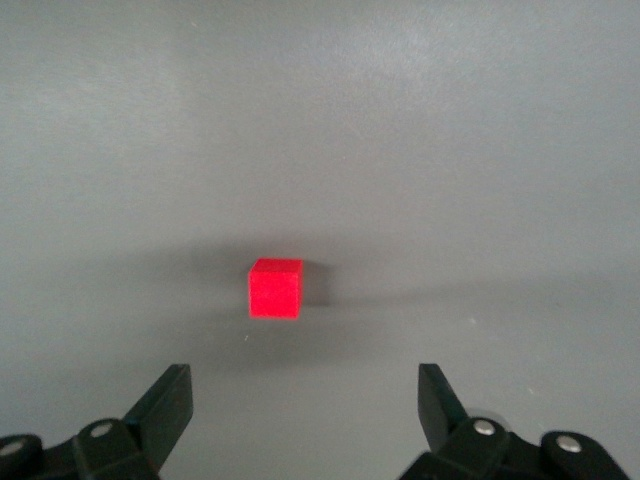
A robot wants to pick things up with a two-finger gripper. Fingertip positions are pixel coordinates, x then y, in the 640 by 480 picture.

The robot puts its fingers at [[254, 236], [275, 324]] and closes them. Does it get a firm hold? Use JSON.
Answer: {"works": true}

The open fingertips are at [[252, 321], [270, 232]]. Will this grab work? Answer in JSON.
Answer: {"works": true}

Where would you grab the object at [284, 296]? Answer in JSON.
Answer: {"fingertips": [[243, 279], [315, 282]]}

